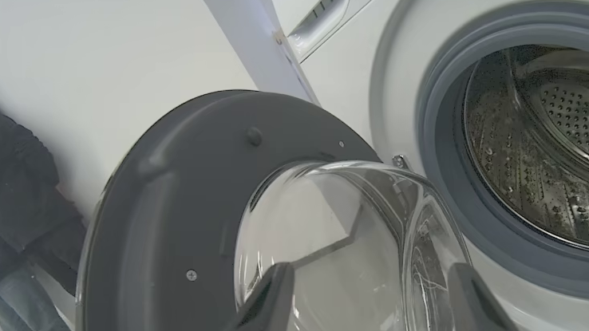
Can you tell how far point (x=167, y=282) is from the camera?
23.9 cm

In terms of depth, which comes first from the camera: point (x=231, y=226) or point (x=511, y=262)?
point (x=231, y=226)

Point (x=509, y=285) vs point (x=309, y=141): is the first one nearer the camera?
no

